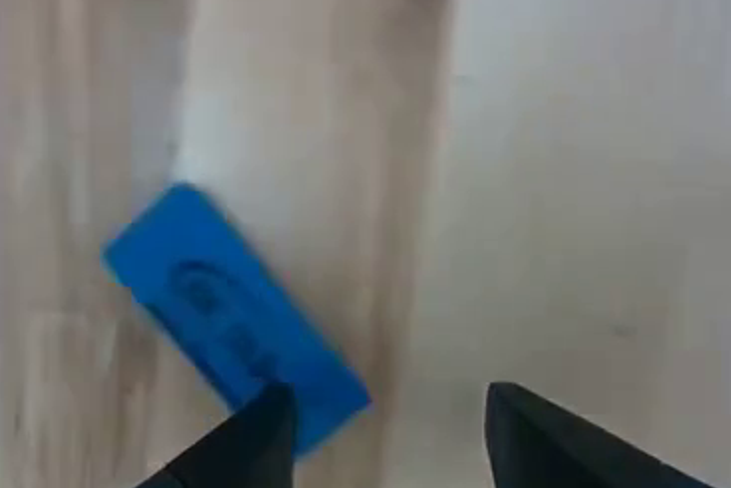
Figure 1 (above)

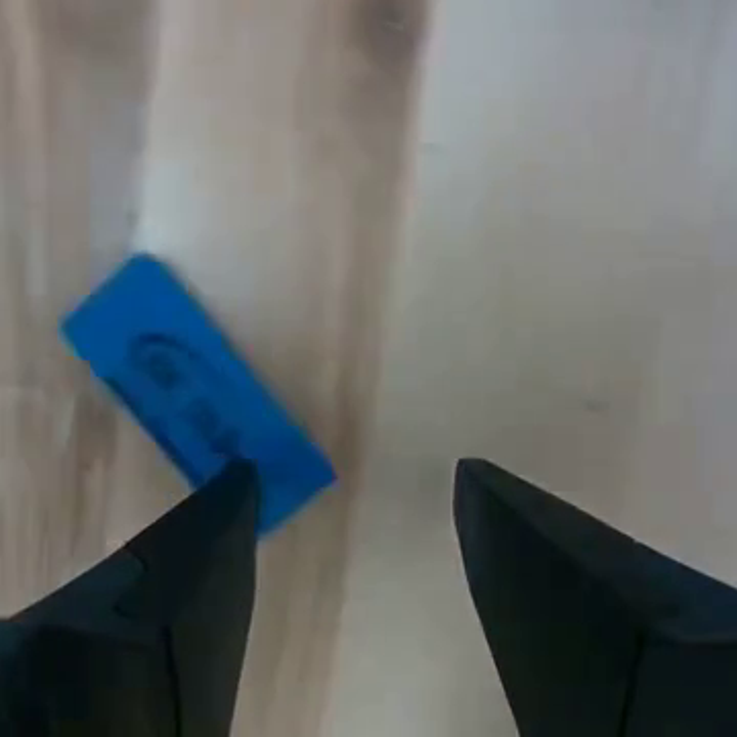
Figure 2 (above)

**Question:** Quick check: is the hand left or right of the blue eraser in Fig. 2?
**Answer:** right

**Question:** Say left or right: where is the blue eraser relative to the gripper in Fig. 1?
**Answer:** left

